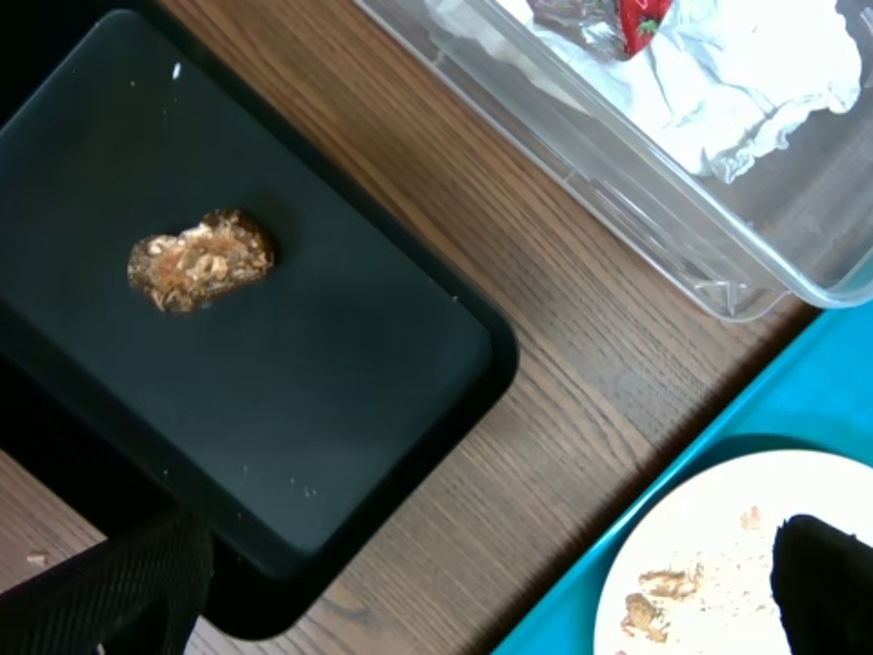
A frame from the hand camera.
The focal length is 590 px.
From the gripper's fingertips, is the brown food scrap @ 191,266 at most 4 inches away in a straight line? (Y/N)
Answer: N.
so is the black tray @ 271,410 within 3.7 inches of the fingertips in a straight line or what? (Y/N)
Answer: N.
